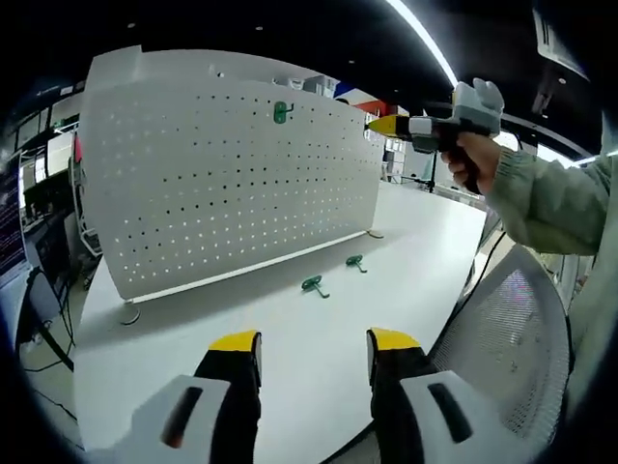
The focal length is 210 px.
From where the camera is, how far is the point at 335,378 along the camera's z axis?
207mm

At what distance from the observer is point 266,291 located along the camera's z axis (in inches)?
14.06

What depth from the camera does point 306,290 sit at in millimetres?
371

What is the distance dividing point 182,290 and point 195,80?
0.366 m

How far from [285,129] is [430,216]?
918mm

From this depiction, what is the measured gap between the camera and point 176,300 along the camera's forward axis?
0.295 m

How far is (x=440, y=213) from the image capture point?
1.047 m

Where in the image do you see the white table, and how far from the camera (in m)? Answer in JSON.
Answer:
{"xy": [291, 339], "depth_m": 0.262}

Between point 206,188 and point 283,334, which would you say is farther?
point 206,188

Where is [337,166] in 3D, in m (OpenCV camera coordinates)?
(0.060, -0.167, 0.471)

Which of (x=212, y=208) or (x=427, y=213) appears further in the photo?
(x=427, y=213)

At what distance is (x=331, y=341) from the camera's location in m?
0.264

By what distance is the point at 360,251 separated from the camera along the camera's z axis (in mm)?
531

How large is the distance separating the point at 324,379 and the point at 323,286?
7.70 inches

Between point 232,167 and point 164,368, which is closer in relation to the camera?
point 164,368

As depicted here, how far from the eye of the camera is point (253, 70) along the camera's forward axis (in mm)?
2174

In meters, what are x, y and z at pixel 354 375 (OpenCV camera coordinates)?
(0.054, 0.176, 0.211)

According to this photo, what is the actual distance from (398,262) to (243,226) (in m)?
0.377
